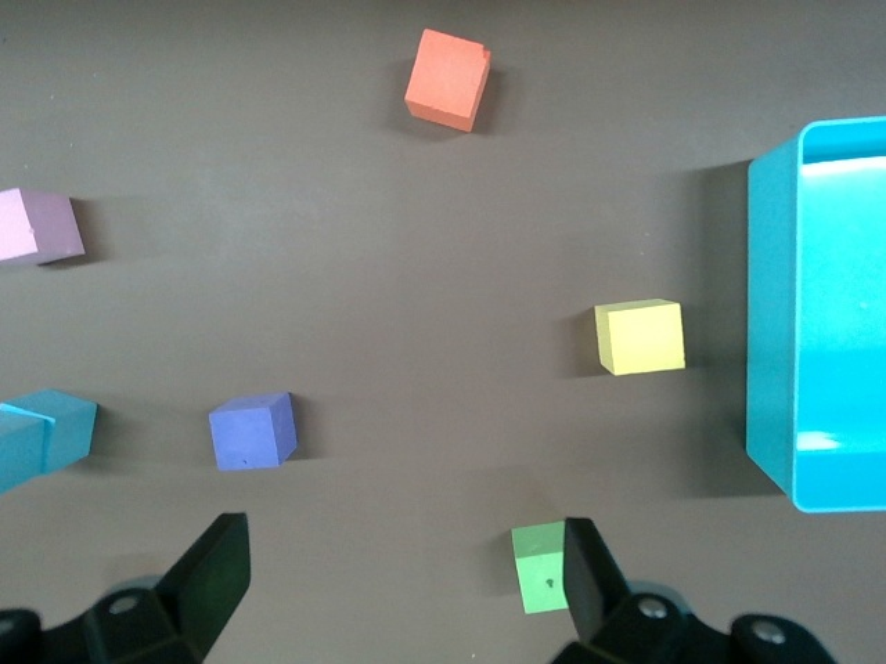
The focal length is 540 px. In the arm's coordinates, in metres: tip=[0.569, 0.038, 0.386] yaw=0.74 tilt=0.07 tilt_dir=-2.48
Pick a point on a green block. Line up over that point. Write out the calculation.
Green block: pixel (540, 565)
Going straight down, the gripper lands at: (458, 350)
Error right in the image: about 0.081 m
Error up in the image: about -0.204 m
Image right, in the arm's axes = (cos(yaw), sin(yaw)) = (cos(0.74), sin(0.74)) = (0.738, 0.674)
Image up, in the arm's axes = (-sin(yaw), cos(yaw)) = (-0.674, 0.738)
Move = error right * image right + error up * image up = 0.081 * (0.738, 0.674) + (-0.204) * (-0.674, 0.738) = (0.197, -0.096) m
Target = tip + move = (0.569, 0.038) + (0.197, -0.096) = (0.766, -0.058) m
Distance to move = sqrt(0.197^2 + (-0.096)^2) = 0.219 m
Lined up before moving (within 0.02 m)? 0.219 >= 0.02, so no
